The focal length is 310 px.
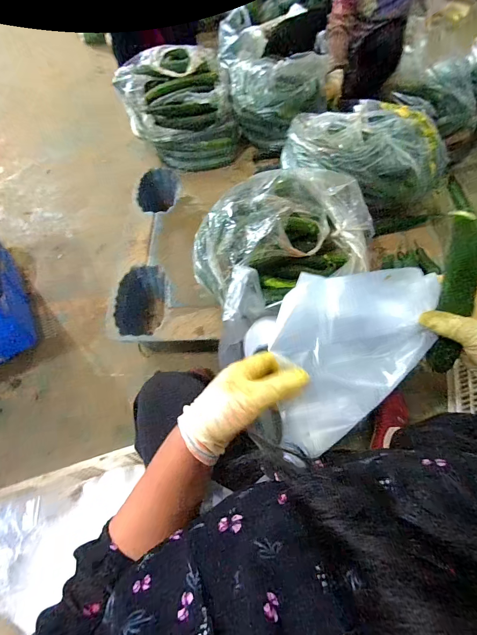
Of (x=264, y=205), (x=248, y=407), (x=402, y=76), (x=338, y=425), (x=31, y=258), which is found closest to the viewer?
(x=248, y=407)

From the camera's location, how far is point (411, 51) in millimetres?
1183

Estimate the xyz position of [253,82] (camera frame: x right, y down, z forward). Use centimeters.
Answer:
(5.1, -81.4, 105.9)

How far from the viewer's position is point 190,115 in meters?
1.064

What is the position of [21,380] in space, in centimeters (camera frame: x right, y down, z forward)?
(-64.5, 18.7, 90.8)

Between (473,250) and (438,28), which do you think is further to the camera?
(438,28)

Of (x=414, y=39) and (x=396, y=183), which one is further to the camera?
(x=414, y=39)

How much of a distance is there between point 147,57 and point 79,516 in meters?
1.431

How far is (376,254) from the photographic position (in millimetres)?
940

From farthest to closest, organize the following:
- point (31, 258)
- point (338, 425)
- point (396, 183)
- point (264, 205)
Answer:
point (31, 258) > point (396, 183) > point (264, 205) > point (338, 425)

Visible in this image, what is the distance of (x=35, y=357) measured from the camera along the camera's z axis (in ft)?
3.084

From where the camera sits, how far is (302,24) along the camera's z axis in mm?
1507

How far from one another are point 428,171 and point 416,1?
0.942 metres

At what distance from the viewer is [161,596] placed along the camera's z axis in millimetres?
186

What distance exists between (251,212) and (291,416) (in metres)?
0.571

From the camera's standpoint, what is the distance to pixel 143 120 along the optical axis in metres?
1.022

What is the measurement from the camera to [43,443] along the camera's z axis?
85.9cm

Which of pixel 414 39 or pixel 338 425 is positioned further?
pixel 414 39

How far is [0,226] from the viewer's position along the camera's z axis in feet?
3.882

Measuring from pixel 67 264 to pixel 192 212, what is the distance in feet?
1.644

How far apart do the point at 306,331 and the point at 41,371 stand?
90.5cm

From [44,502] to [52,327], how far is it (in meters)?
0.551

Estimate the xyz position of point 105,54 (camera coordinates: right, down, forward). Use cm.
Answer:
(-87.7, -173.5, 202.0)
